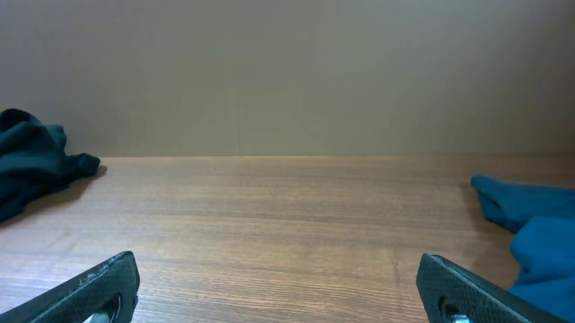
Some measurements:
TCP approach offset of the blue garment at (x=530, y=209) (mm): 212
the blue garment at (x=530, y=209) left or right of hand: right
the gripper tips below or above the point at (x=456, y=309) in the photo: above
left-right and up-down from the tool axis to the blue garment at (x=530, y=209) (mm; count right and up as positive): 285, -120
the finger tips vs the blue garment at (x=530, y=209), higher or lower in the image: lower
